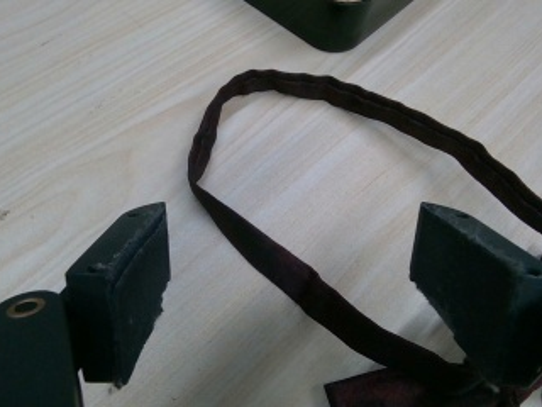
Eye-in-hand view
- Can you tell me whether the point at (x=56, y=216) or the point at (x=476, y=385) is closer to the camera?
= point at (x=476, y=385)
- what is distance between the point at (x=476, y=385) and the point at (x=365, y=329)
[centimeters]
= 4.0
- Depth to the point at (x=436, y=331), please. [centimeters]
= 14.4
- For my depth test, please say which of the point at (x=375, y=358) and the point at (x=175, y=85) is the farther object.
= point at (x=175, y=85)
